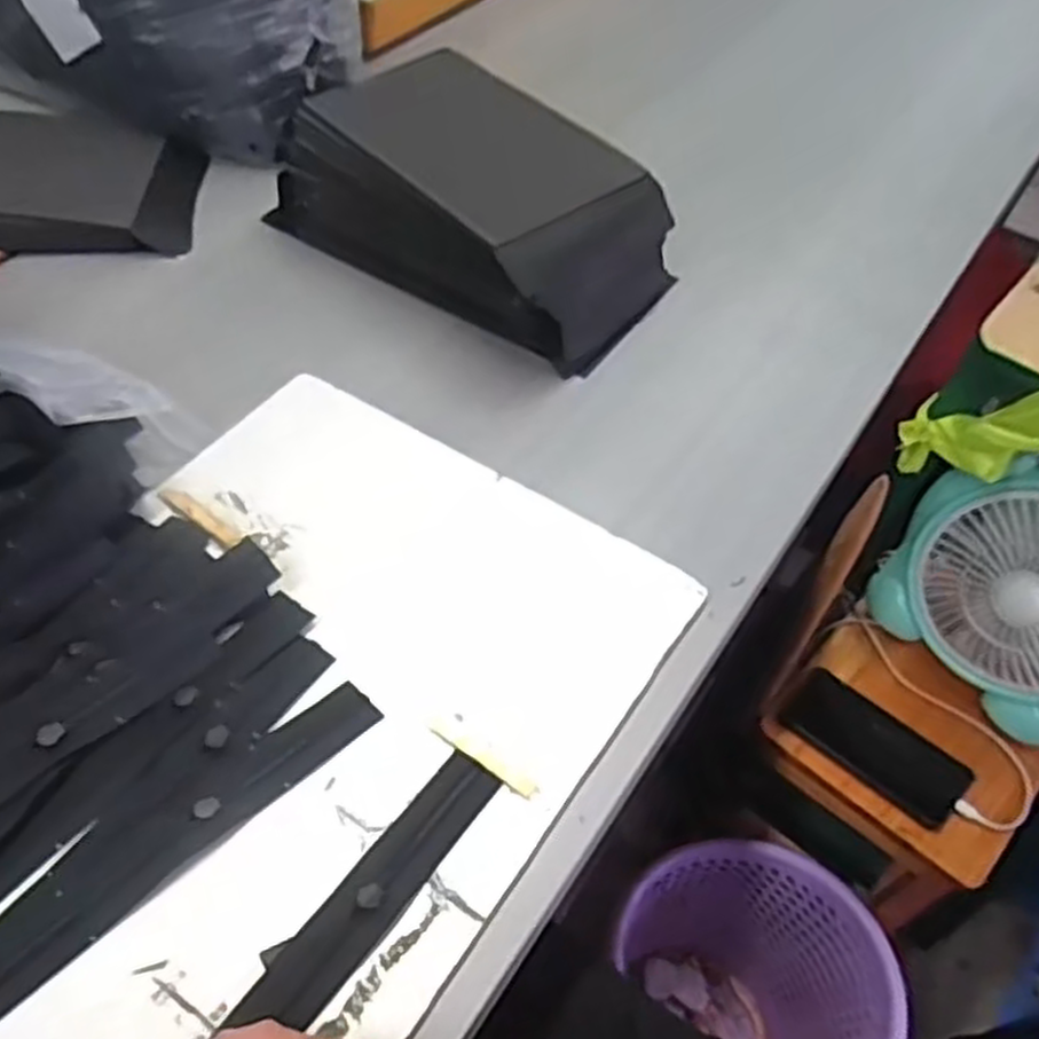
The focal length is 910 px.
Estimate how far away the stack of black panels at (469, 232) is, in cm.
70.5
